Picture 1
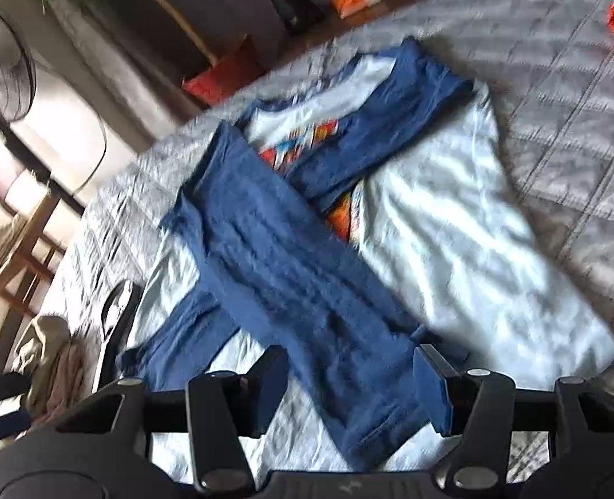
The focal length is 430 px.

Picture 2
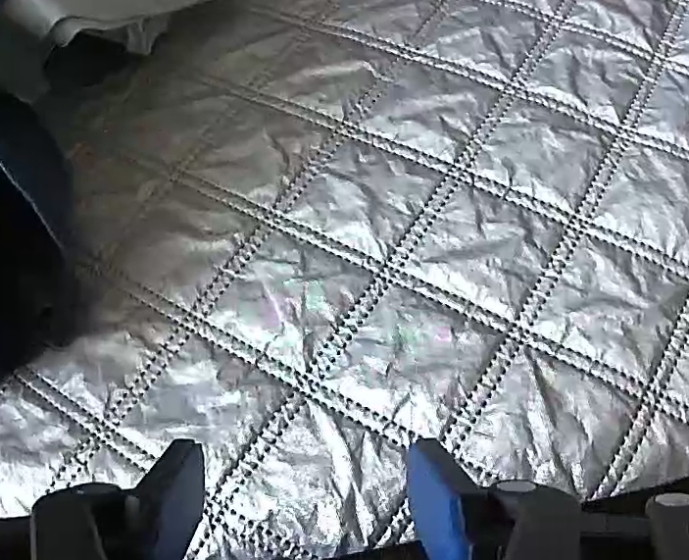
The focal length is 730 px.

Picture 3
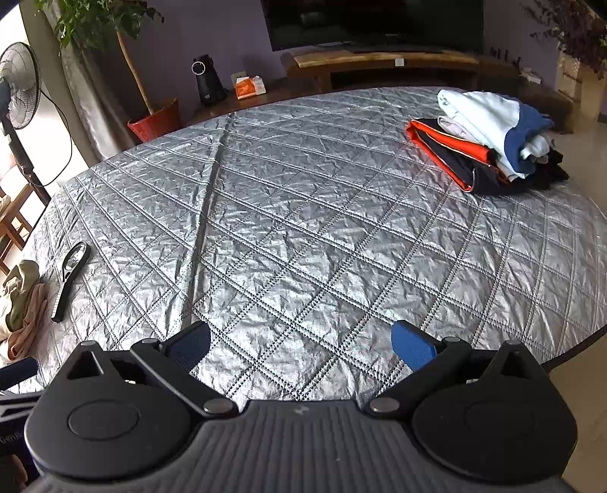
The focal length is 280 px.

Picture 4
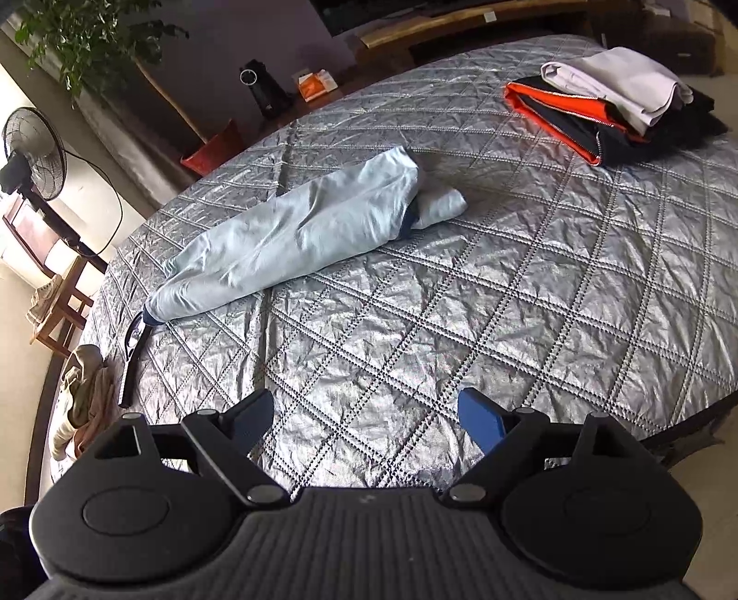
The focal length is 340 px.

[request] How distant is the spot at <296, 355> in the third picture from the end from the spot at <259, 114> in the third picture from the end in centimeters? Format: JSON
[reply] {"result_cm": 10.1}
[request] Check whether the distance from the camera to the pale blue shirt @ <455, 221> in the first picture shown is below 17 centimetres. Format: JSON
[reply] {"result": false}
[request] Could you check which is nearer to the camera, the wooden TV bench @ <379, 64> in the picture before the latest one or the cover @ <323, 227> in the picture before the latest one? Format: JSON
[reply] {"result": "cover"}
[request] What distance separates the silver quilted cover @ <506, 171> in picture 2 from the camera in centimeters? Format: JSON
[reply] {"result_cm": 24.3}
